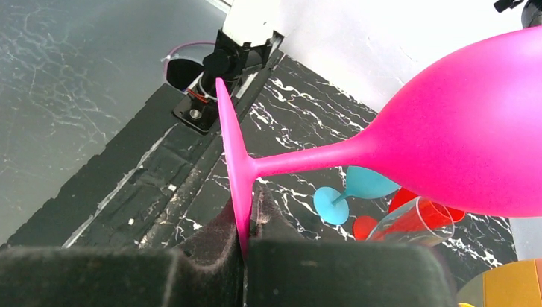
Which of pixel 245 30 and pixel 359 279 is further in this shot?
pixel 245 30

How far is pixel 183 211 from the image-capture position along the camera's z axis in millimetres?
457

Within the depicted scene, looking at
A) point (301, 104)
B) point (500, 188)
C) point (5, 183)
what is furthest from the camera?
point (301, 104)

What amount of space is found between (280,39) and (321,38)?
0.104 metres

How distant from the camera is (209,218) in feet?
1.517

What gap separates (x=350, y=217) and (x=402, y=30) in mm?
435

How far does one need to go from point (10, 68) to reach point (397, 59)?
0.742 metres

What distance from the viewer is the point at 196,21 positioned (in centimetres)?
71.6

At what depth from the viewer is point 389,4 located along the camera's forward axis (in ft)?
2.258

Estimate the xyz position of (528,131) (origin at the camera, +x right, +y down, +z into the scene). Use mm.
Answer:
(82, -7, 103)

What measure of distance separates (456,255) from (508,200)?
2.113 ft

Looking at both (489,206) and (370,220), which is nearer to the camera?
(489,206)

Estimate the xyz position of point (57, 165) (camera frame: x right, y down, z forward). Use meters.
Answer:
(-0.277, 0.016, 0.413)

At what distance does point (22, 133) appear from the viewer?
1.370 feet

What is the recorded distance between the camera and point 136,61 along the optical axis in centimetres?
57.3

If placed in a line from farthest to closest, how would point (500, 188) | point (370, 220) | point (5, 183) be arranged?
point (370, 220) > point (5, 183) > point (500, 188)

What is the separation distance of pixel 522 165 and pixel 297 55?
30.39 inches

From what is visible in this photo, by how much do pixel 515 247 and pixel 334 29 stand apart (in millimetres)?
675

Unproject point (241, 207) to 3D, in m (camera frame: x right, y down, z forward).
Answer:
(-0.009, 0.017, 0.099)

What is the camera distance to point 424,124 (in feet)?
0.385

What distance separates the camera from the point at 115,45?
22.55 inches

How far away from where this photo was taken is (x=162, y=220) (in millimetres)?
437

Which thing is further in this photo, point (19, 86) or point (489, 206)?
point (19, 86)
